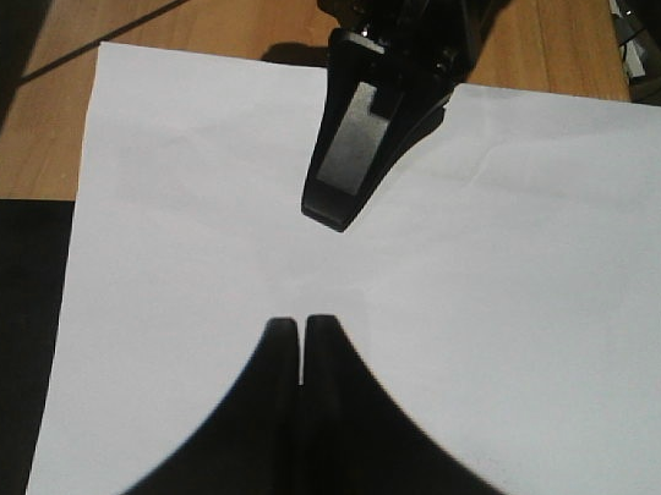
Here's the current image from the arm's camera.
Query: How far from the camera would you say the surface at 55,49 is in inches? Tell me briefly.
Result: Roughly 14.9 in.
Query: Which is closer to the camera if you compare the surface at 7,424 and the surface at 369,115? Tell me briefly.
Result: The surface at 369,115 is nearer.
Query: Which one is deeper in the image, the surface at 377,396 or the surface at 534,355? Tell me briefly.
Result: Farther: the surface at 534,355
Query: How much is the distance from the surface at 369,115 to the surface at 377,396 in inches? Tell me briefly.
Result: It's about 6.7 in.
